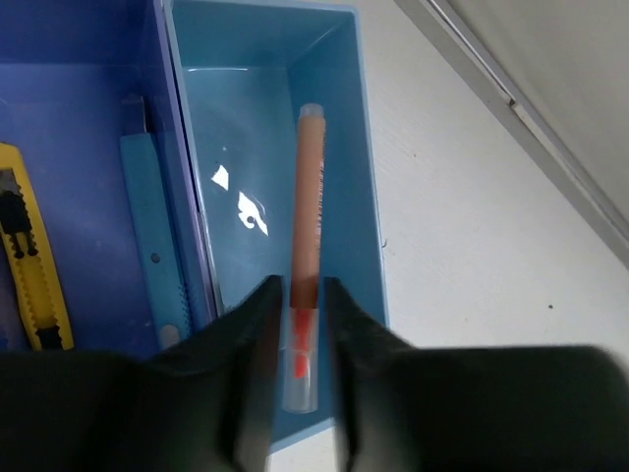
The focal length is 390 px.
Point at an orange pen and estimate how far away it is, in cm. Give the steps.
Position in the image: (311, 198)
Opposite edges: (299, 412), (309, 104)
Apparent span = √((309 - 299)² + (412 - 104)²) = 308 px
Real span ≈ 11.5 cm
Depth = focal length × real span / apparent span = 390 × 11.5 / 308 = 14.6 cm
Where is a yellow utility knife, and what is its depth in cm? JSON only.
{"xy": [29, 265], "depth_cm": 15.8}
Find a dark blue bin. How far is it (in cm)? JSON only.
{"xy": [79, 99], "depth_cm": 16.6}
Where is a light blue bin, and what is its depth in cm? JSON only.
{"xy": [334, 99], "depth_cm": 17.4}
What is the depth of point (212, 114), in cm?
19.7
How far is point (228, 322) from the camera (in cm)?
9.6
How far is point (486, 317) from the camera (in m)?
0.309
